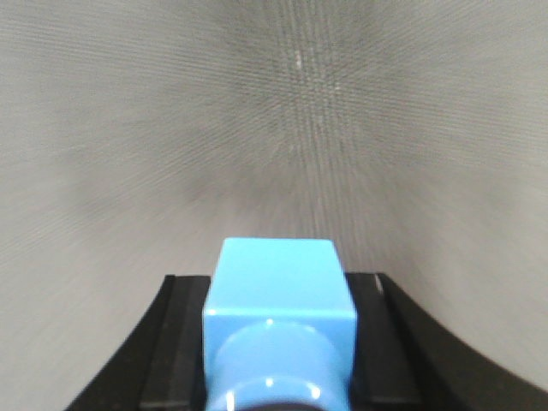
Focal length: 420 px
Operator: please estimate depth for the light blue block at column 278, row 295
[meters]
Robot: 0.086 meters
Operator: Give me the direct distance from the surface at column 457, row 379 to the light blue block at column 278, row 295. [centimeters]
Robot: 3.5 centimeters
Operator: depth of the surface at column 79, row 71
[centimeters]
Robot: 15.4 centimeters
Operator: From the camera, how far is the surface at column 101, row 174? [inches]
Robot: 6.3 inches
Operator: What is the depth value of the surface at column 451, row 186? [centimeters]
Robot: 15.8 centimeters
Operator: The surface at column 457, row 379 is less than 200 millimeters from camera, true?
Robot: yes
